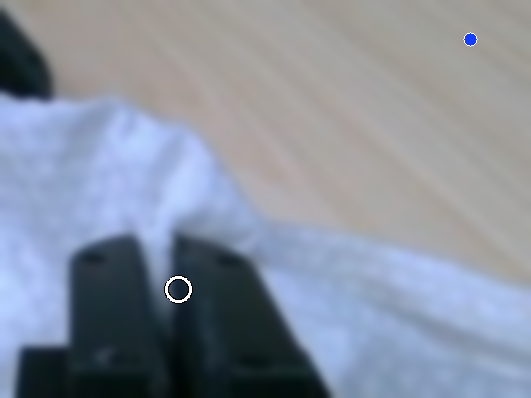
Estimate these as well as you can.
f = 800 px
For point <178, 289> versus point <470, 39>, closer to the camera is point <178, 289>.
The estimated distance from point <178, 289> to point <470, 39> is 0.209 meters.
